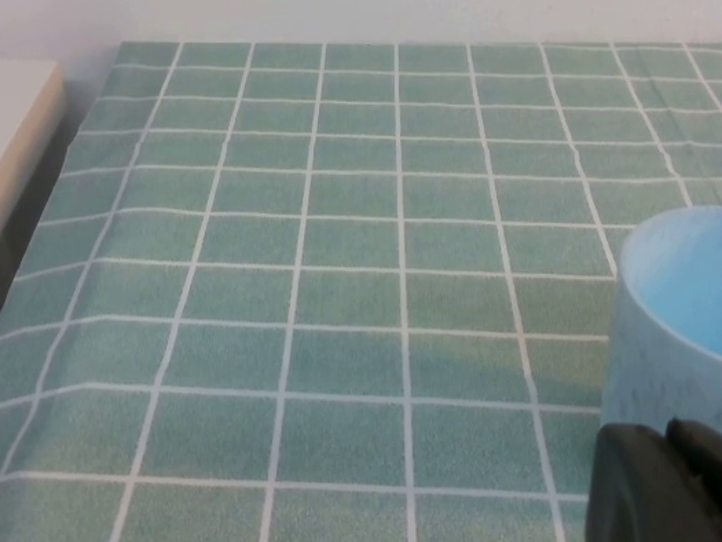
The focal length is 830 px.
[request] What depth does the camera see the spot at pixel (x=359, y=333) at?
(1) 167.4 centimeters
(2) 57.4 centimeters
(3) 98.0 centimeters
(4) 33.6 centimeters
[reply] 4
[request] What depth does the camera see the spot at pixel (x=338, y=460) at?
(1) 28.8 centimeters
(2) 61.3 centimeters
(3) 6.4 centimeters
(4) 13.6 centimeters
[reply] 1
[request] What depth does the camera see the spot at pixel (x=332, y=79) at?
(1) 22.3 centimeters
(2) 49.5 centimeters
(3) 33.2 centimeters
(4) 14.9 centimeters
[reply] 2
[request] What depth does the camera see the spot at pixel (x=329, y=494) at?
(1) 51.0 centimeters
(2) 27.8 centimeters
(3) 93.5 centimeters
(4) 15.2 centimeters
[reply] 2
[request] What depth does the camera see the spot at pixel (x=345, y=114) at?
(1) 102.4 centimeters
(2) 46.5 centimeters
(3) 152.0 centimeters
(4) 69.0 centimeters
[reply] 2
[request] What depth does the camera see the spot at pixel (x=714, y=158) at?
(1) 148.0 centimeters
(2) 43.9 centimeters
(3) 23.9 centimeters
(4) 80.6 centimeters
[reply] 2
[request] how far away is the spot at pixel (x=517, y=164) from the camera in this shot
(1) 26.5 centimeters
(2) 43.2 centimeters
[reply] 2
